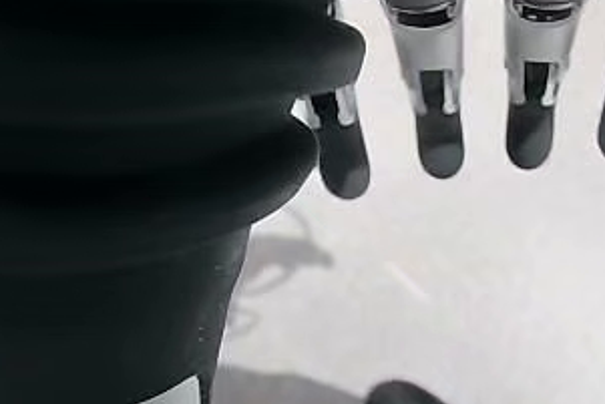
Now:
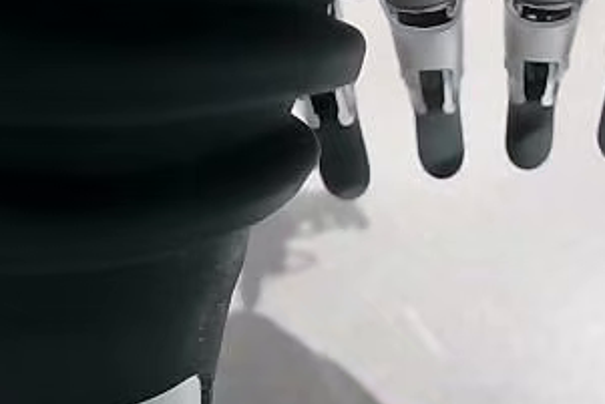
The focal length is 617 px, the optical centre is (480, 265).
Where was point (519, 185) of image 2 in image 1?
hidden
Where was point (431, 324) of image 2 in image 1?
[389, 283]
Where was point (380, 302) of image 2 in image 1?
[335, 273]
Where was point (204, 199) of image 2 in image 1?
on the gripper
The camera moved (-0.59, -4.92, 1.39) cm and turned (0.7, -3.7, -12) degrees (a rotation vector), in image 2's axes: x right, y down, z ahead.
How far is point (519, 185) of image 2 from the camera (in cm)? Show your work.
Same point in image 1: hidden, so can't triangulate
Estimated depth ≈ 63.6 cm
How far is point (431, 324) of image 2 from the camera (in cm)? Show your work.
Same point in image 1: (389, 283)
Lens distortion: small
Without the rotation = (389, 283) rotated by (-0.7, 3.7, 12) degrees = (427, 275)
Parallax in y = 275 - 324 = -49 px
Pixels from centre = 275 - 265 = 10 px
Depth = (focal length * move down - pixels from centre * move ahead) / parallax = (617 * (-4.92) - 10 * 1.39) / (-49) = (-3035.64 - 13.9) / (-49) = -3049.54 / (-49) = 62.2 cm
